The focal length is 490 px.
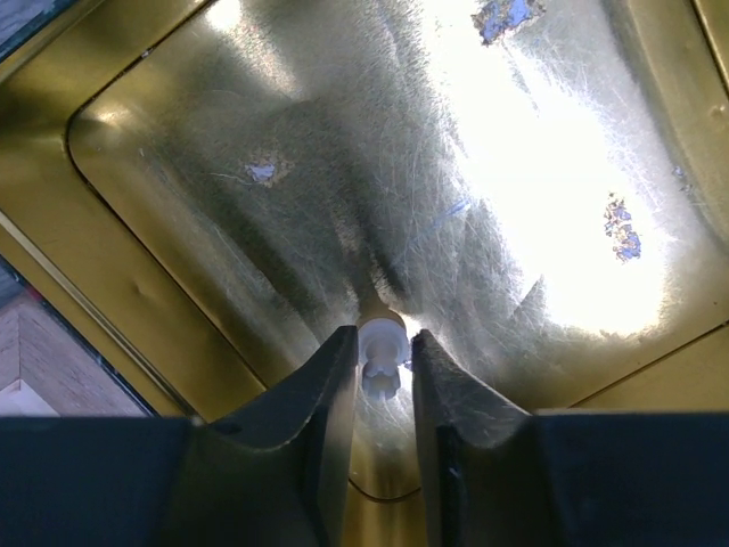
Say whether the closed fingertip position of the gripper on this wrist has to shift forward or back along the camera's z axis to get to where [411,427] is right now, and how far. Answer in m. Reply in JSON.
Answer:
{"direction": "forward", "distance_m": 0.028}

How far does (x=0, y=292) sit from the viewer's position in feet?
0.56

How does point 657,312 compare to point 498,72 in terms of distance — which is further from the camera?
point 657,312

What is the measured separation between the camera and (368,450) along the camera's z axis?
0.595 feet

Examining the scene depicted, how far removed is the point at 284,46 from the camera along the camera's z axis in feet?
0.45

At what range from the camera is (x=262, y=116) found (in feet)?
0.47

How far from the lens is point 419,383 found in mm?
107

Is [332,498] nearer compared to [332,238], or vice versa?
[332,498]

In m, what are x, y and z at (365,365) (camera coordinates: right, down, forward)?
(0.000, 0.027, 0.148)

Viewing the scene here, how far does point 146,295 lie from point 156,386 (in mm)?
32

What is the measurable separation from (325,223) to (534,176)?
0.215 feet

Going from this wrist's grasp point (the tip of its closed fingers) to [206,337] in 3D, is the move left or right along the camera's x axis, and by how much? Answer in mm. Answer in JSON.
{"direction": "left", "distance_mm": 54}

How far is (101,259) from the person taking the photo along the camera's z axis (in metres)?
0.14

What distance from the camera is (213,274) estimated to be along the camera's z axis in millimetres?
161

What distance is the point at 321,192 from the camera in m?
0.15

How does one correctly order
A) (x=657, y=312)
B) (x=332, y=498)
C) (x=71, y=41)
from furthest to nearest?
(x=657, y=312), (x=71, y=41), (x=332, y=498)

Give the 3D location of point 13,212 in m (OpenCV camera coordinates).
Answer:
(-0.080, -0.014, 0.116)

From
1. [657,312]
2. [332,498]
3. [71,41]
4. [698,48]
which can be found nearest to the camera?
[332,498]

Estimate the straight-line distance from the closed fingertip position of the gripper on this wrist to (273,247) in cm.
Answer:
4.4

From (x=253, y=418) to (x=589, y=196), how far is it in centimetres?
12.0

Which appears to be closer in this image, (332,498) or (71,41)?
(332,498)

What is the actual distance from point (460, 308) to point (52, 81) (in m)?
0.13

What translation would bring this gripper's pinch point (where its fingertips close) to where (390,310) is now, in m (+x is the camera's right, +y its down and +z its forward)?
(0.003, -0.008, 0.013)

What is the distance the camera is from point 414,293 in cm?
16.0

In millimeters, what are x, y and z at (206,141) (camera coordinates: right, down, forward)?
(-46, -39, 147)

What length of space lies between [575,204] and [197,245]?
119mm
